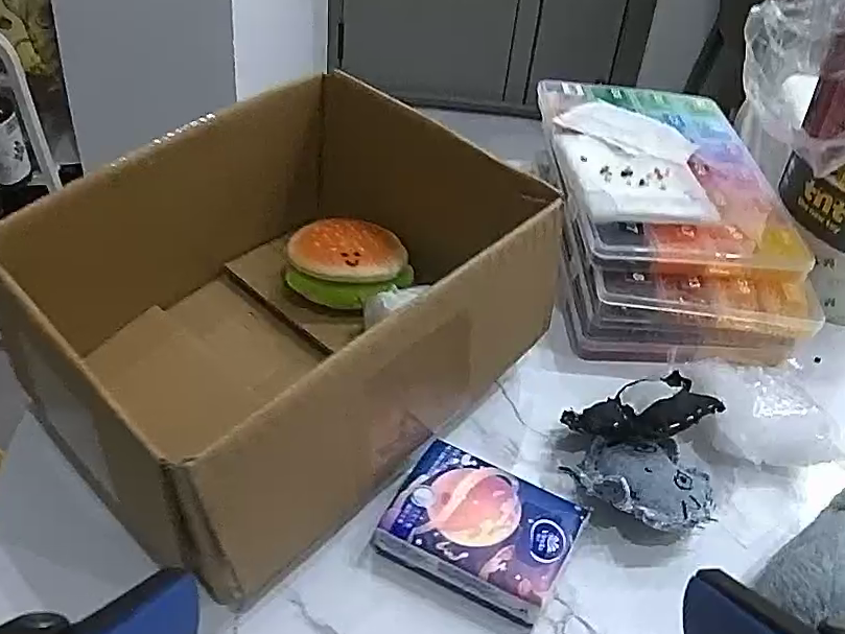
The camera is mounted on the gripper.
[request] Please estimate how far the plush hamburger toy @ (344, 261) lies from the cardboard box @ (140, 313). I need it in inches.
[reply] Roughly 4.2 in.
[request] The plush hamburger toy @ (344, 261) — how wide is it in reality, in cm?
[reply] Roughly 5.9 cm.
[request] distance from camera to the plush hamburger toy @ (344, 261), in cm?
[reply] Roughly 36.2 cm.
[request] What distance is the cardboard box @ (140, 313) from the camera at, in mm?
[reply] Roughly 368 mm.
